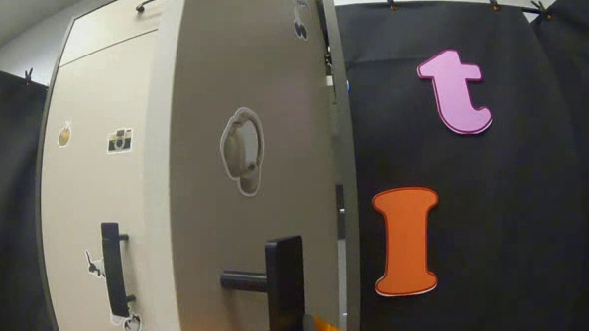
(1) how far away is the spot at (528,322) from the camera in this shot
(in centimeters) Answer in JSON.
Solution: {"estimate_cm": 59.2}
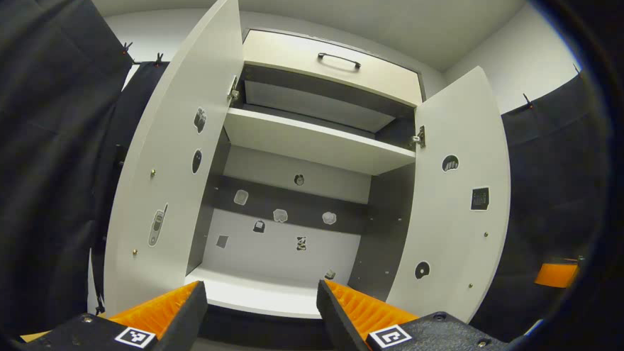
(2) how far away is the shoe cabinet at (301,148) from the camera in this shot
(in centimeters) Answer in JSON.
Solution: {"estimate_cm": 29.6}
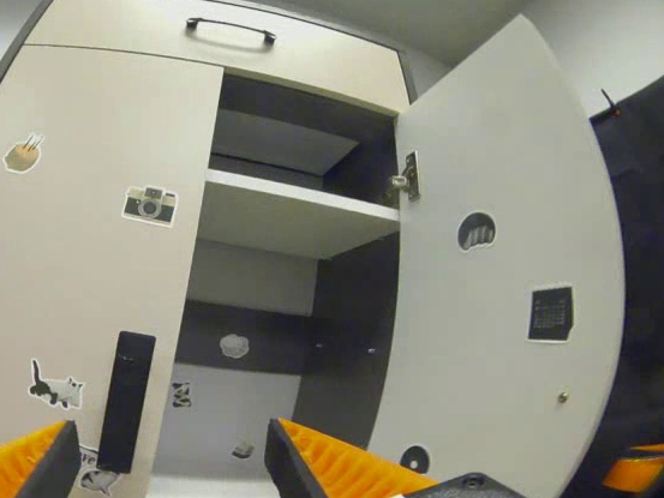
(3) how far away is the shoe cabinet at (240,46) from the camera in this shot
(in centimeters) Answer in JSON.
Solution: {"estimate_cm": 41.3}
